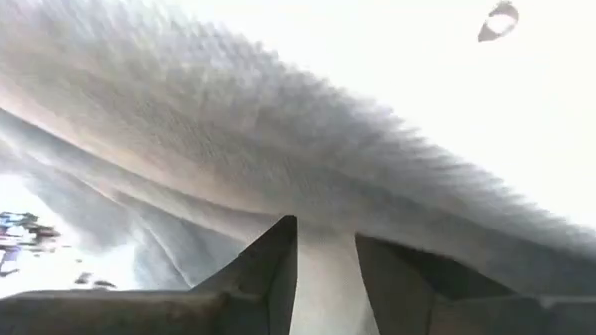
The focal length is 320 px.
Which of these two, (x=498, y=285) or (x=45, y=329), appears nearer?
(x=45, y=329)

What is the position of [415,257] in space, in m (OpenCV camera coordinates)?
(0.026, 0.020, 0.071)

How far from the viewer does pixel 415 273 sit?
0.211 ft

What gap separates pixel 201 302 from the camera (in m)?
0.034

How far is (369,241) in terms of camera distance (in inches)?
3.52

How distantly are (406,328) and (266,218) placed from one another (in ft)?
0.203

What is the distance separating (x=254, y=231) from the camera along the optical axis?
0.118 metres

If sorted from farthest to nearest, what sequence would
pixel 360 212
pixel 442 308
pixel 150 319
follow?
pixel 360 212, pixel 442 308, pixel 150 319

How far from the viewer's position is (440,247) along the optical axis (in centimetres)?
8.1

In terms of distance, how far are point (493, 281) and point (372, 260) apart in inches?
1.25

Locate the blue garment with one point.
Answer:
[314,194]

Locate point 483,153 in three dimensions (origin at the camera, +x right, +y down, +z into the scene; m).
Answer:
(0.038, -0.003, 0.066)

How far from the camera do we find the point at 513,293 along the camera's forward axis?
5.6cm

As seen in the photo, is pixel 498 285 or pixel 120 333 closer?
pixel 120 333

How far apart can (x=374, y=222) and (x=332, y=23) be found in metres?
0.052

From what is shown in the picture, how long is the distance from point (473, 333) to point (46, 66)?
0.124 meters

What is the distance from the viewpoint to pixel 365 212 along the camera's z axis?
88 mm

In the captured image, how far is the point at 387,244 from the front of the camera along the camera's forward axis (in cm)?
7.9
